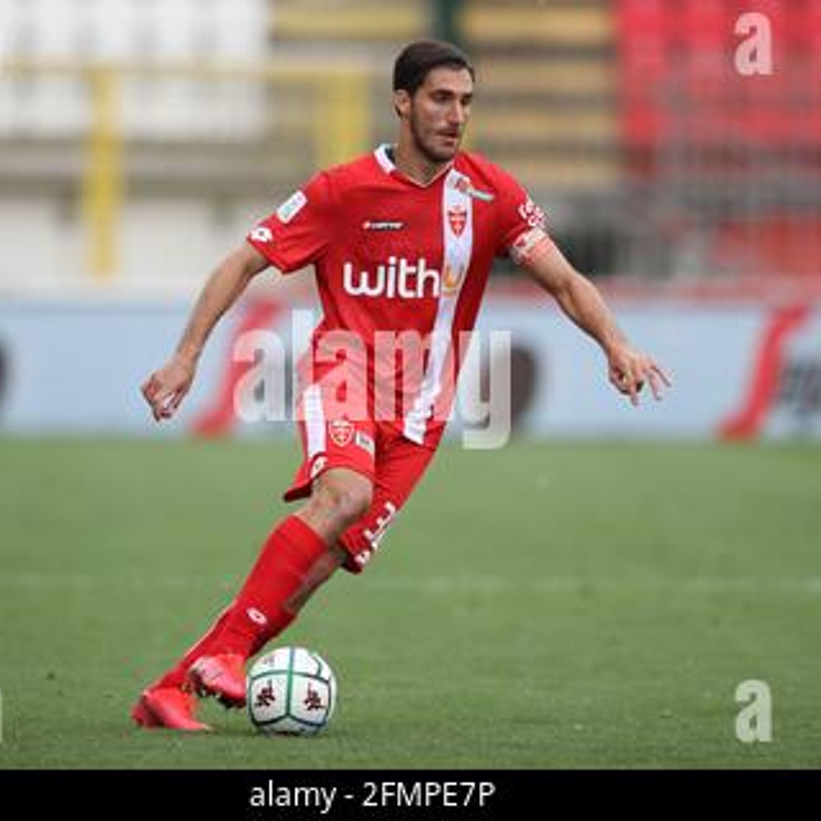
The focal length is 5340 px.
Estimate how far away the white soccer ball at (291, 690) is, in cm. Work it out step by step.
Edge pixels: (246, 690), (337, 690)
Physical size ≈ 26.5 cm
Size in pixels = 337 - 246 = 91 px
Depth = focal length · physical size / size in pixels = 5340 · 26.5 / 91 = 1555.1 cm
